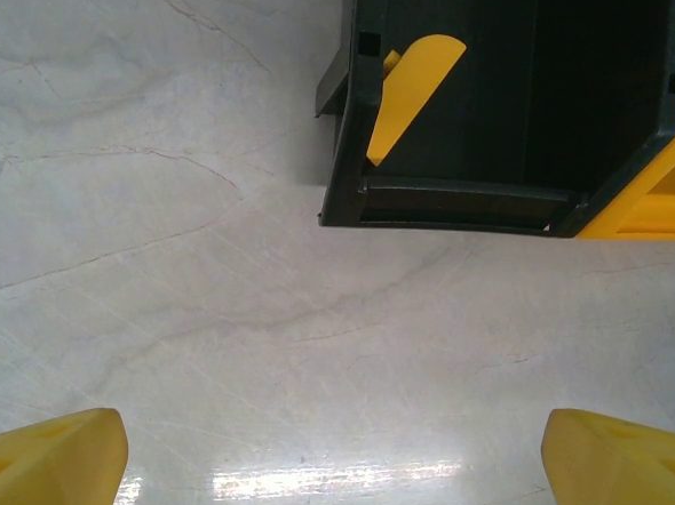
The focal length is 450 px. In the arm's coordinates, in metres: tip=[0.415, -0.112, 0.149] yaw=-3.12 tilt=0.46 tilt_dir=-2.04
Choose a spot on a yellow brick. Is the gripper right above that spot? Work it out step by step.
Yellow brick: pixel (414, 85)
Spot straight below the gripper: (273, 323)
Gap right in the image ≈ 0.055 m
Gap up in the image ≈ 0.103 m
Image right, in the arm's axes = (cos(yaw), sin(yaw)) = (cos(-3.12), sin(-3.12)) = (-1.000, -0.022)
Image up, in the arm's axes = (-sin(yaw), cos(yaw)) = (0.022, -1.000)
Move = gap right * image right + gap up * image up = 0.055 * (-1.000, -0.022) + 0.103 * (0.022, -1.000) = (-0.053, -0.104) m
Target = tip + move = (0.415, -0.112) + (-0.053, -0.104) = (0.362, -0.216) m
Length of the move = sqrt((-0.053)^2 + (-0.104)^2) = 0.117 m
Lined up (within 0.02 m)? 0.117 >= 0.02, so no
